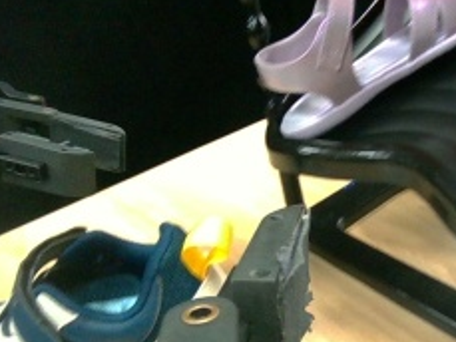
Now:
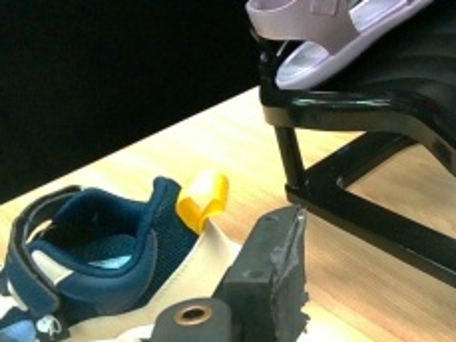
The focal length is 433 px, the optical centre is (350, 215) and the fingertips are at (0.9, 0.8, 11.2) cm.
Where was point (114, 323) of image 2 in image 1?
out of view
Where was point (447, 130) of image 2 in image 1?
[444, 185]
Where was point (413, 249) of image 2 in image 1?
[411, 294]
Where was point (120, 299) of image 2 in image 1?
out of view
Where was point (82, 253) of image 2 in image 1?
[87, 297]
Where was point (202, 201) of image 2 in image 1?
[206, 248]
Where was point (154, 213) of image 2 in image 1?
[160, 260]
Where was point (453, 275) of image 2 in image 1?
[449, 324]
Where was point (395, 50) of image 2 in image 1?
[397, 102]
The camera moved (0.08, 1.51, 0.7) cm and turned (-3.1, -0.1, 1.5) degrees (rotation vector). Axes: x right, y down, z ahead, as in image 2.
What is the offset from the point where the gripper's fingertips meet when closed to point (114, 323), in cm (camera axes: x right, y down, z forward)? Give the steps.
Same point in image 1: out of view, so can't triangulate
Estimated depth ≈ 23.1 cm
Right of the camera = (x - centre x) × depth / focal length = (114 - 350) × 23.1 / 433 = -12.6 cm
Down from the camera = (y - centre y) × depth / focal length = (323 - 215) × 23.1 / 433 = 5.8 cm
From the fingertips = (right, down, depth) - fingertips = (-12.6, 5.8, 23.1) - (0.9, 0.8, 11.2) = (-13.5, 5.0, 11.9) cm
Is that point where the fingertips would close? no
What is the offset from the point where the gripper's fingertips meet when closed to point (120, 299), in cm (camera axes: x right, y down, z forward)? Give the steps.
Same point in image 1: out of view, so can't triangulate
Estimated depth ≈ 21.8 cm
Right of the camera = (x - centre x) × depth / focal length = (120 - 350) × 21.8 / 433 = -11.6 cm
Down from the camera = (y - centre y) × depth / focal length = (299 - 215) × 21.8 / 433 = 4.2 cm
From the fingertips = (right, down, depth) - fingertips = (-11.6, 4.2, 21.8) - (0.9, 0.8, 11.2) = (-12.5, 3.4, 10.6) cm
Is that point where the fingertips would close? no
